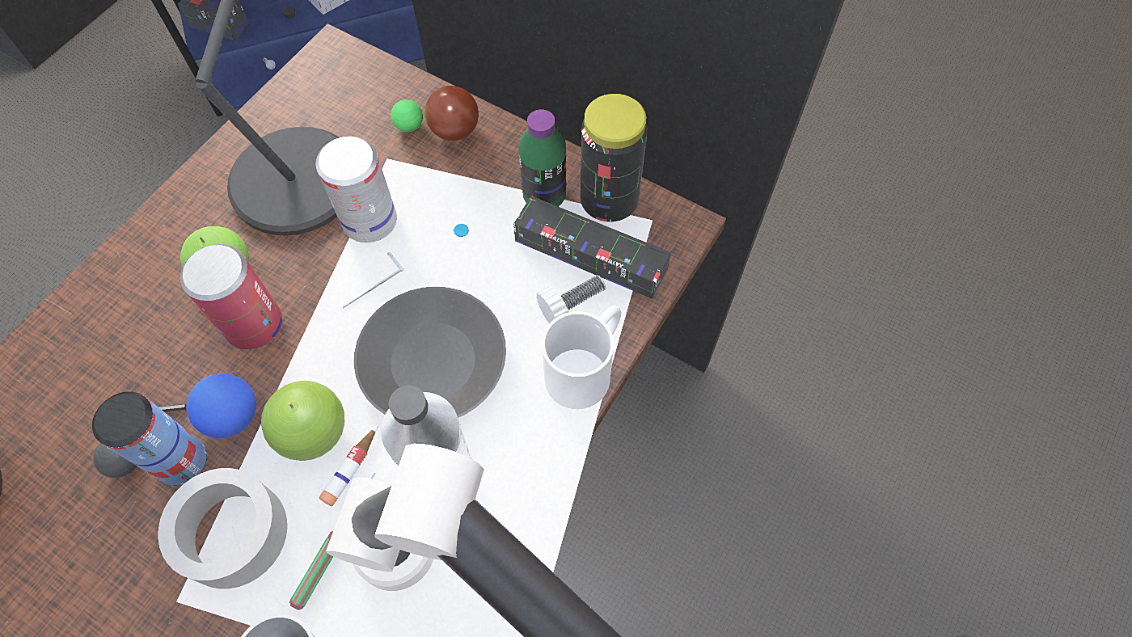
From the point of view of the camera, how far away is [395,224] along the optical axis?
98.5 centimetres

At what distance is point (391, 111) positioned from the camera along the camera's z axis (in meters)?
1.03

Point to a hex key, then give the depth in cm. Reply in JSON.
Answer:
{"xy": [379, 283], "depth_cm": 94.9}

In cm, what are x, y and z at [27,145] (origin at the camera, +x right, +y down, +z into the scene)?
(-136.2, -43.7, 208.4)

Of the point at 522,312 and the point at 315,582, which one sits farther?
the point at 522,312

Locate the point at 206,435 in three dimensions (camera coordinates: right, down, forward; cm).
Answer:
(-36.5, 11.9, 83.7)

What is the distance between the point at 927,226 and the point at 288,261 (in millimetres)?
1556

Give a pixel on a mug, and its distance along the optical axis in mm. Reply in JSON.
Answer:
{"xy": [579, 354], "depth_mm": 907}

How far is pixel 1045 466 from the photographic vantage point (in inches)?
66.77

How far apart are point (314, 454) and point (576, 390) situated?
0.27 meters

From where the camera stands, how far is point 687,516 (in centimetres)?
165.2

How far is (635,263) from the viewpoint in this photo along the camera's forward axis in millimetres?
919

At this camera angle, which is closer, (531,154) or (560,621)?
(560,621)

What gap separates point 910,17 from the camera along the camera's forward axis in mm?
2275

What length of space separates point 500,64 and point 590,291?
22.20 inches

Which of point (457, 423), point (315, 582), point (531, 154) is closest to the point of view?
point (457, 423)

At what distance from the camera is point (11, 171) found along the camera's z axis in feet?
6.72

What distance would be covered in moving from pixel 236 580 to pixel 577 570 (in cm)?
92.4

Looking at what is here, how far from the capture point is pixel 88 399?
89.0 centimetres
